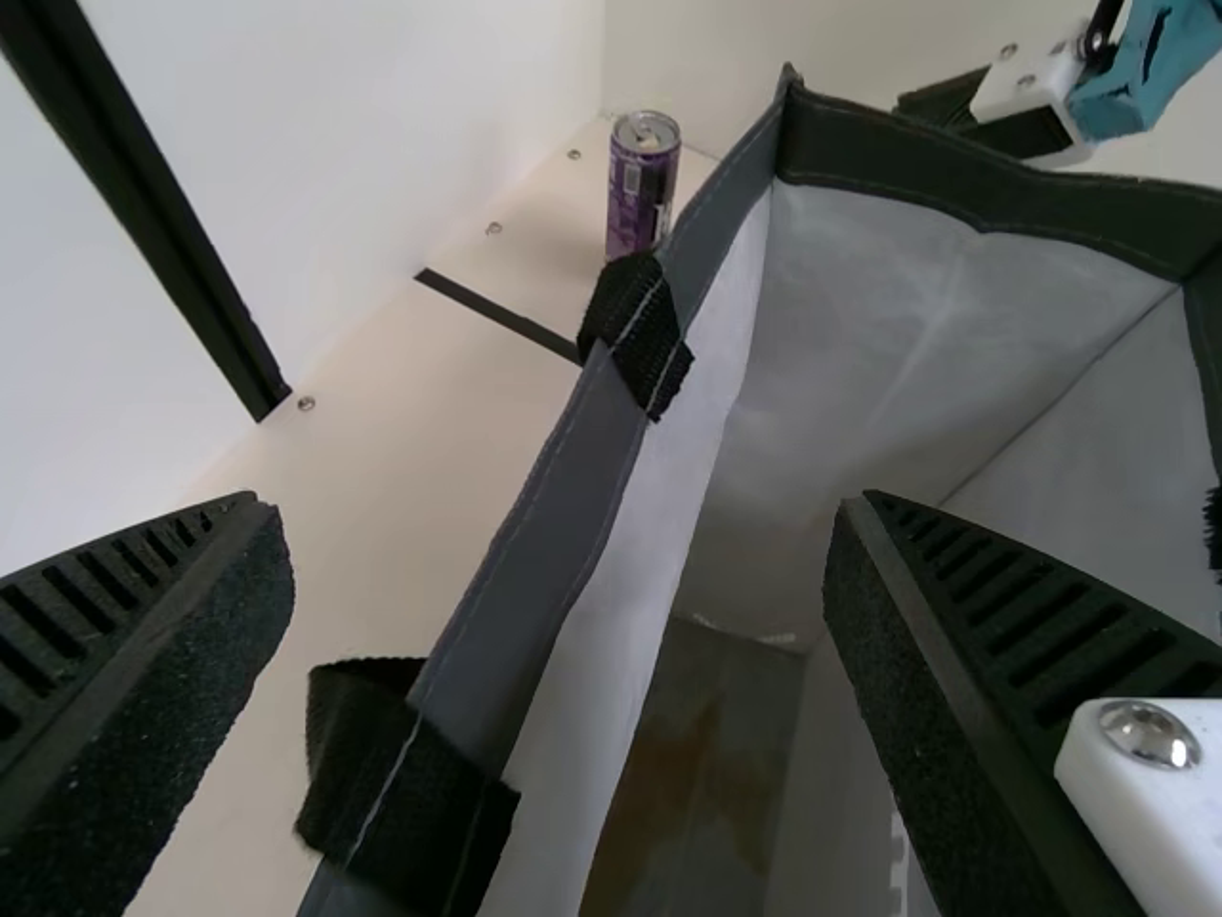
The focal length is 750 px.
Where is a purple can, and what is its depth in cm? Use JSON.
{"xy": [642, 134], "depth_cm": 57.8}
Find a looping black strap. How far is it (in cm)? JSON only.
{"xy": [631, 316], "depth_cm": 17.5}
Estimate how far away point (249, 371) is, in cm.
57.2
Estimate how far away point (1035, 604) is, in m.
0.083
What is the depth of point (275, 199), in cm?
51.7
